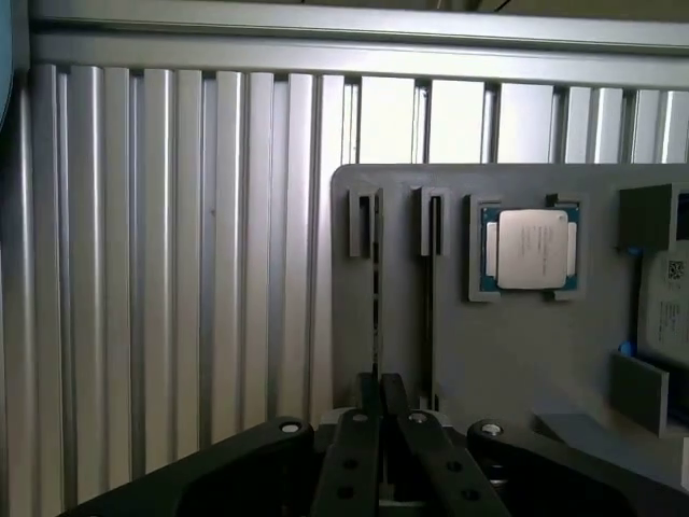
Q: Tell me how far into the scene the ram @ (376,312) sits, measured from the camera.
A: 9.5 inches
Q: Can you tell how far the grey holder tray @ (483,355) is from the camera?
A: 9.5 inches
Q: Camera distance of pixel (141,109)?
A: 9.3 inches
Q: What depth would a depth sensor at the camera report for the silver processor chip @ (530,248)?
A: 8.9 inches
